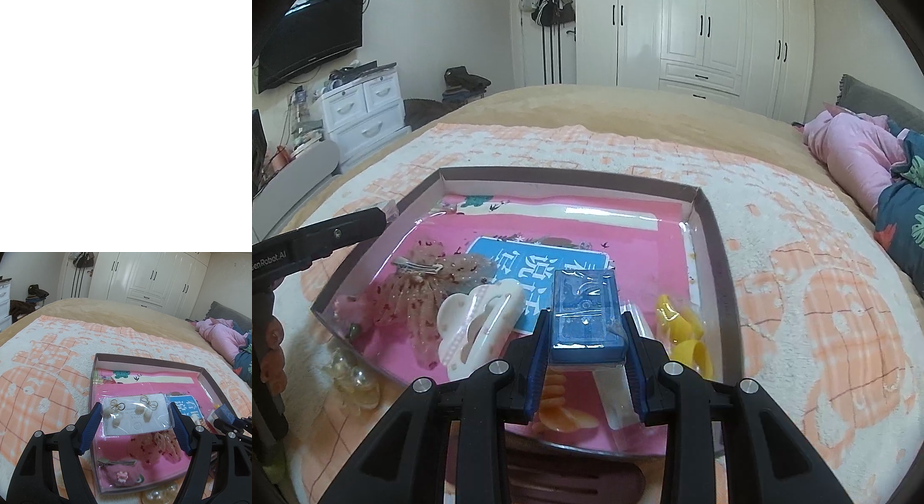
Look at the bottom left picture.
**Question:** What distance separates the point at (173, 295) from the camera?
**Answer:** 1.993 m

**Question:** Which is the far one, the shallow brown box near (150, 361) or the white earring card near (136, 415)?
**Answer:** the shallow brown box

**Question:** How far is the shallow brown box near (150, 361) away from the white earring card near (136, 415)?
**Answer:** 0.174 m

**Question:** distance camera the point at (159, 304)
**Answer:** 2.154 m

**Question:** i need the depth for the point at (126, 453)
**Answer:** 0.128 m

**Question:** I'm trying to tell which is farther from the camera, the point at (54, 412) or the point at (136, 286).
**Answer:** the point at (136, 286)

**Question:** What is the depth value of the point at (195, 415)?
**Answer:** 0.174 m

